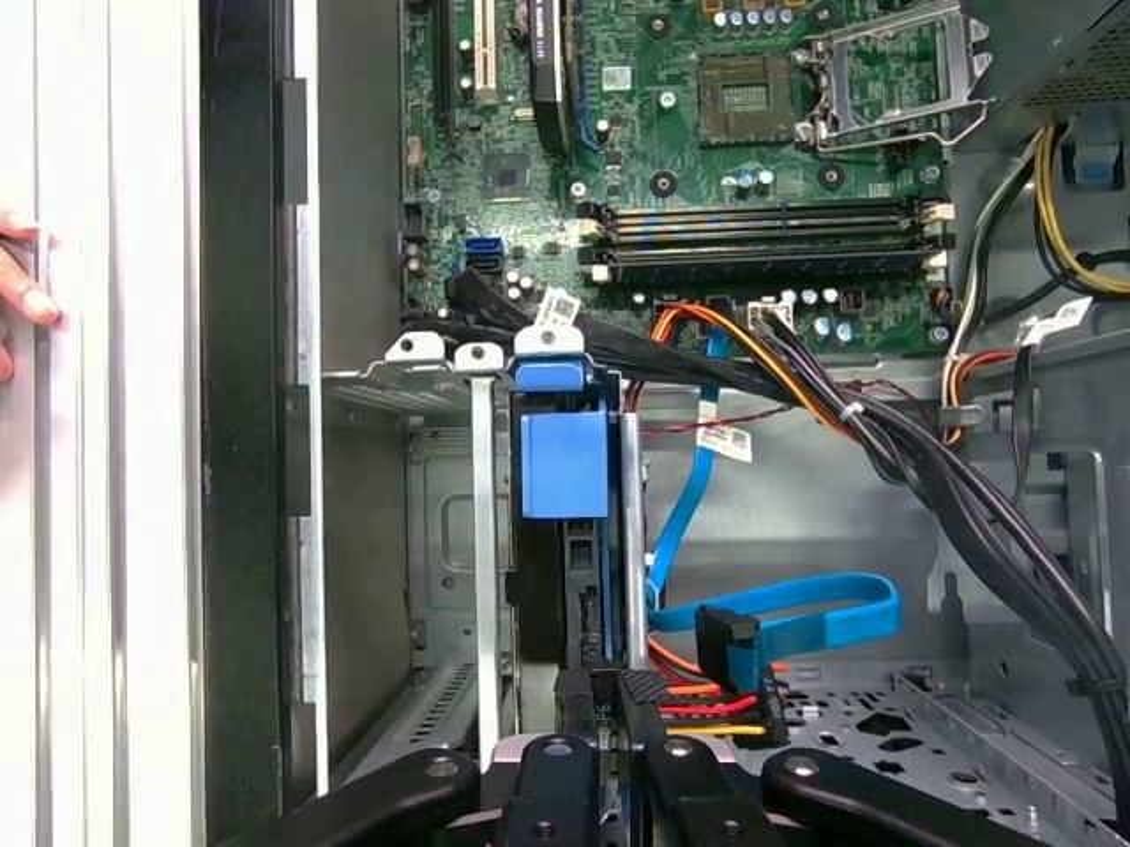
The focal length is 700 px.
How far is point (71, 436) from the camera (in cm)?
35.3
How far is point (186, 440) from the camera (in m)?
0.348
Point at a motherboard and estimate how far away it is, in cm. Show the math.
Location: (629, 154)
Opposite edges: (403, 177), (945, 177)
Span in the image = 945 - 403 = 542 px
Actual span ≈ 24.7 cm
Distance = focal length × actual span / span in the image = 700 × 24.7 / 542 = 31.9 cm
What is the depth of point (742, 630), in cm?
19.1
